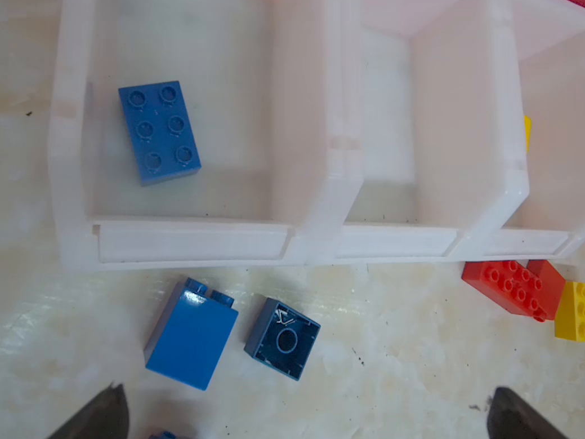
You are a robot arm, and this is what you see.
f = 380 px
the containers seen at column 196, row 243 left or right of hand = Left
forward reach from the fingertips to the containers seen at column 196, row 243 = 0.091 meters
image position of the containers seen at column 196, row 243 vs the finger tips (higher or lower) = Higher
